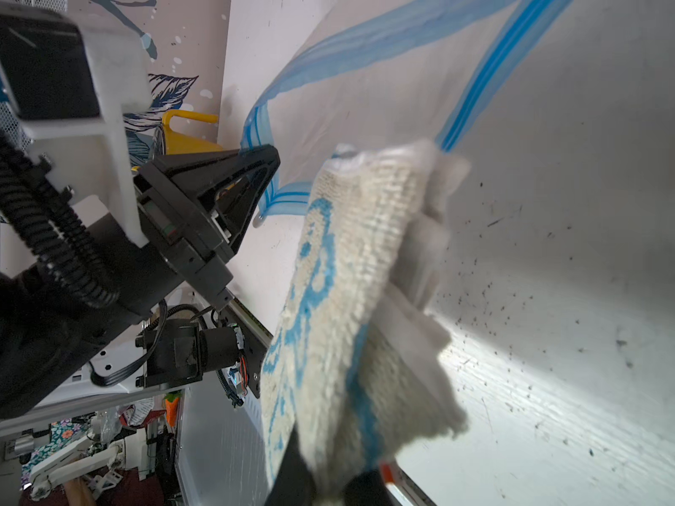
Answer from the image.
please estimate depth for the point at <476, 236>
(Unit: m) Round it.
0.21
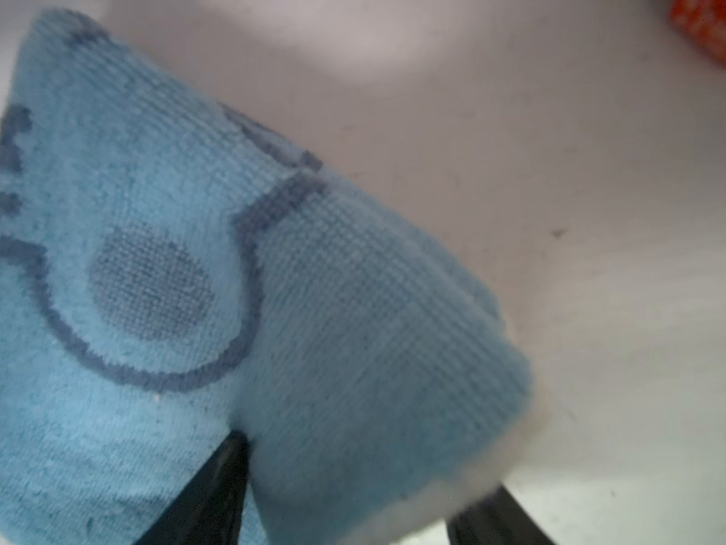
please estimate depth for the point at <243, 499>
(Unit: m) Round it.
0.09
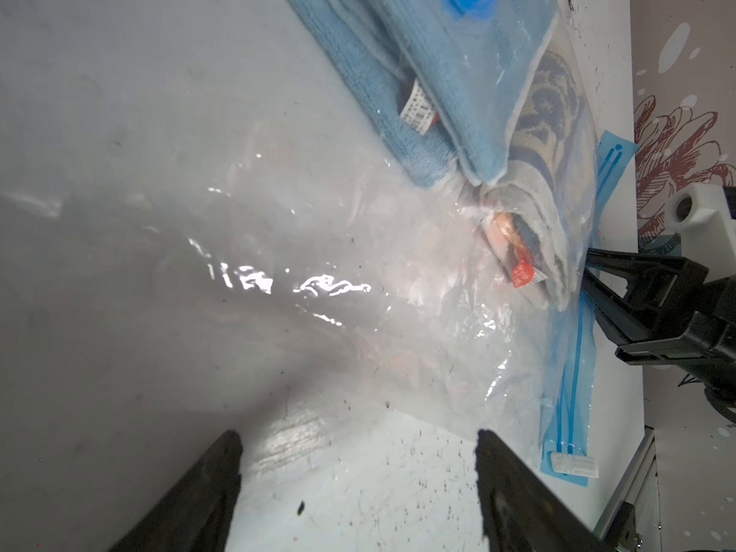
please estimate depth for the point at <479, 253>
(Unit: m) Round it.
0.19
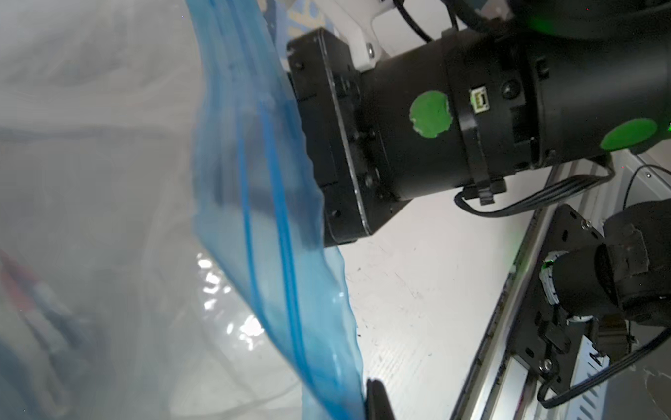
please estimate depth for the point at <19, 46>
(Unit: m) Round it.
0.28
